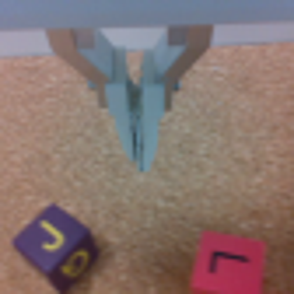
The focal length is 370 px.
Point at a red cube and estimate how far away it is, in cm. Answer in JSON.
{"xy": [225, 264], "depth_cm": 20.1}
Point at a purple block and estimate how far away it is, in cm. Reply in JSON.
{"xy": [54, 243], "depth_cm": 21.9}
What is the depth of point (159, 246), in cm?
25.0
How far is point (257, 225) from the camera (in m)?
0.251
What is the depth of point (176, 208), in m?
0.268
